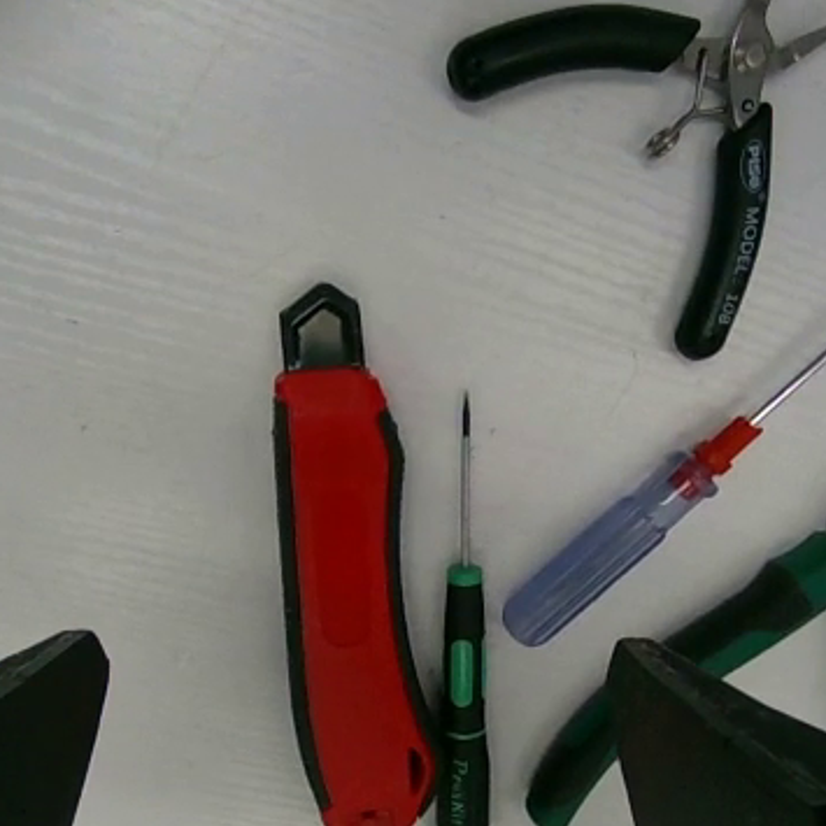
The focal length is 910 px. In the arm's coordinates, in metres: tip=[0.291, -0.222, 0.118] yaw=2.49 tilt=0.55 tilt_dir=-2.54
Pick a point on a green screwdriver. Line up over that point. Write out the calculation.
Green screwdriver: at (461, 822)
Going straight down, the gripper lands at: (305, 506)
Error right in the picture ≈ 0.045 m
Error up in the picture ≈ -0.103 m
Picture right, in the arm's axes = (cos(yaw), sin(yaw)) = (cos(2.49), sin(2.49)) = (-0.795, 0.606)
Picture up, in the arm's axes = (-sin(yaw), cos(yaw)) = (-0.606, -0.795)
Move = error right * picture right + error up * picture up = 0.045 * (-0.795, 0.606) + (-0.103) * (-0.606, -0.795) = (0.027, 0.109) m
Target = tip + move = (0.291, -0.222) + (0.027, 0.109) = (0.318, -0.113) m
Distance to move = sqrt(0.027^2 + 0.109^2) = 0.112 m
Lined up before the move (within 0.02 m)? 0.112 >= 0.02, so no
